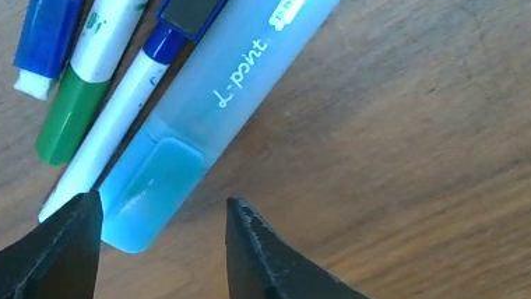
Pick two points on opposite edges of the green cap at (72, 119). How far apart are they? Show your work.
Physical size ≈ 1.2 cm
Edges: (50, 110), (88, 126)
Size in pixels = √((88 − 50)² + (126 − 110)²) = 41 px
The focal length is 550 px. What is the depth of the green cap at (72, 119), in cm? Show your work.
Distance = focal length × physical size ÷ size in pixels = 550 × 1.2 ÷ 41 = 16.1 cm
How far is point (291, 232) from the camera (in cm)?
18.2
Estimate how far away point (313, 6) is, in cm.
13.5
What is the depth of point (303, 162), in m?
0.171
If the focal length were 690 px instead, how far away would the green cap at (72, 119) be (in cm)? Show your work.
Distance = focal length × physical size ÷ size in pixels = 690 × 1.2 ÷ 41 = 20.2 cm
